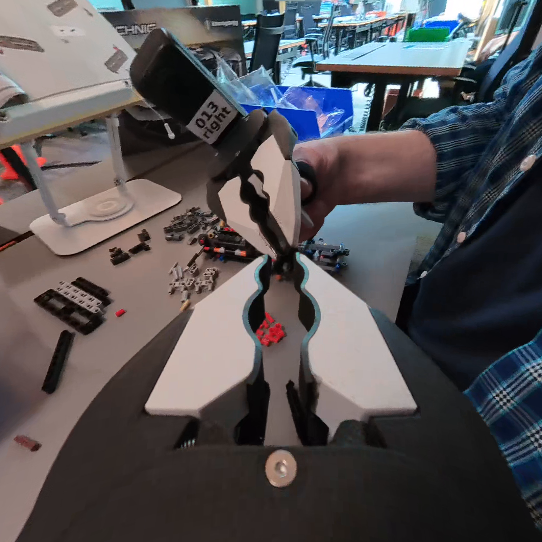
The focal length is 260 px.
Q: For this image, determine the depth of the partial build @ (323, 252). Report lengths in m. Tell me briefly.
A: It's 0.367 m away.
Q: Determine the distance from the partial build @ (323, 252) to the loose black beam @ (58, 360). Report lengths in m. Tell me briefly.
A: Around 0.325 m.
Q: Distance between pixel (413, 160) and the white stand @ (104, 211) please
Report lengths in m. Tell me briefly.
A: It comes to 0.492 m.
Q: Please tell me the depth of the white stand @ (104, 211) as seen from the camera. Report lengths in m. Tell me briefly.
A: I'd say 0.489 m.
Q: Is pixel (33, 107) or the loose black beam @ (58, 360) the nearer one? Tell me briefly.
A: The loose black beam @ (58, 360) sits closer.
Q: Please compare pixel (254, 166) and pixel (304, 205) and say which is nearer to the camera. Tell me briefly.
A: Pixel (254, 166) sits closer.
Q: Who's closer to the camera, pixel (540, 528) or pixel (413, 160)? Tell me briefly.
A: Pixel (540, 528) is closer.
